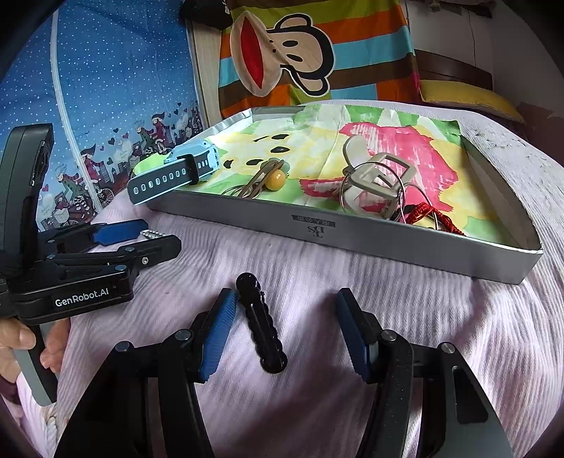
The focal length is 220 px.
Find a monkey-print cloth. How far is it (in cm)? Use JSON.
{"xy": [284, 51], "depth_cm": 97.6}
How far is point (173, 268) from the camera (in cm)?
13.2
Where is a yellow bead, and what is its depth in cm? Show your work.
Location: (275, 181)
Edges: (268, 189), (284, 173)
Span in pixels = sqrt((284 - 268)^2 + (189 - 173)^2) = 23 px
Real span ≈ 1.8 cm
Distance from the camera = focal length * real span / span in pixels = 220 * 1.8 / 23 = 17.2 cm
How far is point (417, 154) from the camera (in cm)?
21.1
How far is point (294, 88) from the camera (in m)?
1.033
